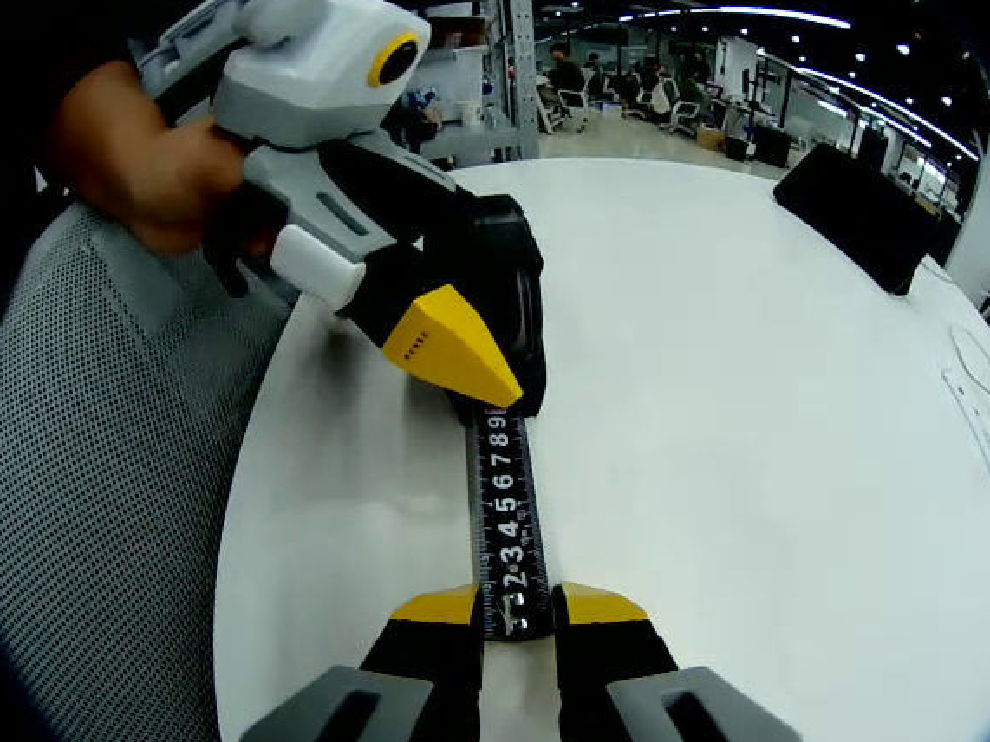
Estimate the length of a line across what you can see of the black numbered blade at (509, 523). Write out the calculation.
True span ≈ 2.3 cm
Endpoints: (473, 528), (539, 520)
Span in the image = √((539 − 473)² + (528 − 520)²) = 66 px
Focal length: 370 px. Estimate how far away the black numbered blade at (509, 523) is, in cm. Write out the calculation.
Distance = focal length × true span / span in the image = 370 × 2.3 / 66 = 12.9 cm
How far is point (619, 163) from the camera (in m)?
0.398
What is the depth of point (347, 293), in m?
0.107
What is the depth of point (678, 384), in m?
0.177
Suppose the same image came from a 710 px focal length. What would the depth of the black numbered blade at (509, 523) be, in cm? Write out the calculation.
Distance = focal length × true span / span in the image = 710 × 2.3 / 66 = 24.7 cm
